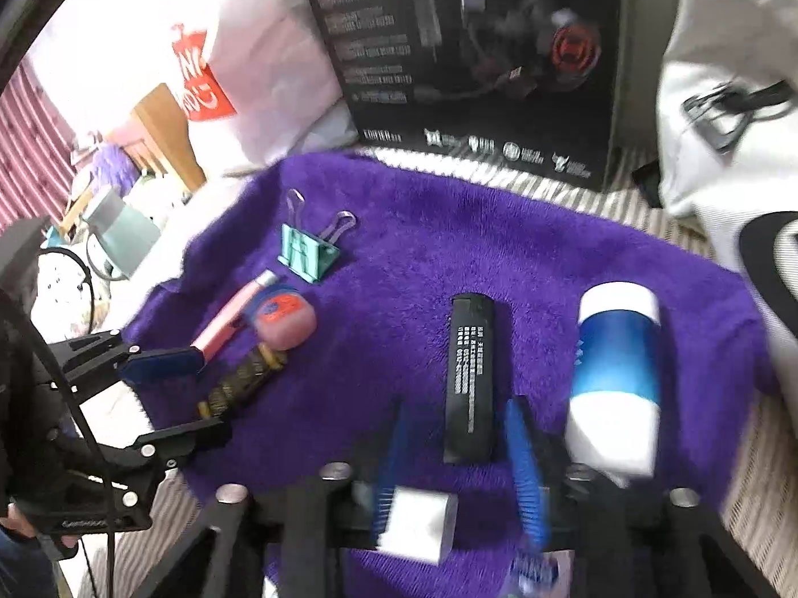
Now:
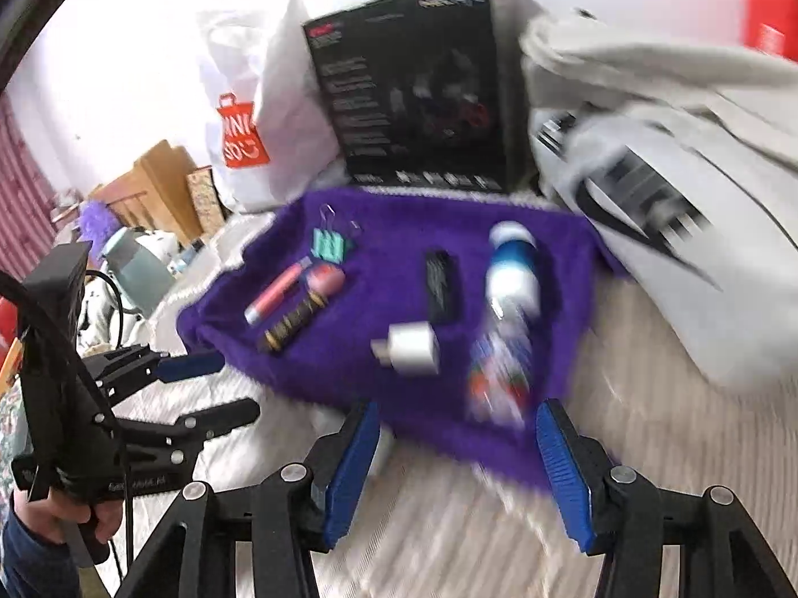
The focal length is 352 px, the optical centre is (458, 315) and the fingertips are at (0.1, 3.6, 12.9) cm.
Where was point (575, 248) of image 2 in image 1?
[724, 343]
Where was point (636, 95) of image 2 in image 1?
out of view
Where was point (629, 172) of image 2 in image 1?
out of view
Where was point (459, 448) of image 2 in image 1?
out of view
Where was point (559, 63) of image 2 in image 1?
out of view
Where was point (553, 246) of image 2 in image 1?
[682, 321]
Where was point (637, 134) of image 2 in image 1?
out of view
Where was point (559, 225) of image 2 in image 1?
[699, 282]
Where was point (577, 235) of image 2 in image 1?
[727, 314]
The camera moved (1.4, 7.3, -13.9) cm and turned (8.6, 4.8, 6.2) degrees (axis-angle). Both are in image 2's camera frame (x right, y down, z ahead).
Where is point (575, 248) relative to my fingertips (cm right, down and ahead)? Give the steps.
Match in image 1: (724, 343)
Lens distortion: significant, but it mostly cancels in the depth
Without the rotation = (724, 343) rotated by (-8.6, -4.8, -6.2) degrees = (688, 367)
Parallax in y = 367 - 248 = 119 px
Pixels from centre = 367 - 315 = 52 px
Depth = (focal length * move down - pixels from centre * move ahead) / parallax = (352 * 7.3 - 52 * (-13.9)) / 119 = (2569.6 - (-722.8)) / 119 = 3292.4 / 119 = 27.7 cm
Right of the camera ~ 9.6 cm
Down from the camera ~ -5.5 cm
Offset = (right, down, depth) - fingertips = (9.6, -5.5, 27.7) - (0.1, 3.6, 12.9) = (9.5, -9.1, 14.8) cm
Is that point where the fingertips would close? no
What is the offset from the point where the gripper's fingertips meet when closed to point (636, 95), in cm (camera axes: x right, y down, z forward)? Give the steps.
Match in image 1: out of view, so can't triangulate
Estimated depth ~ 20.2 cm
Right of the camera ~ 13.4 cm
Down from the camera ~ -16.7 cm
Offset = (right, down, depth) - fingertips = (13.4, -16.7, 20.2) - (0.1, 3.6, 12.9) = (13.3, -20.3, 7.3) cm
Is that point where the fingertips would close? no
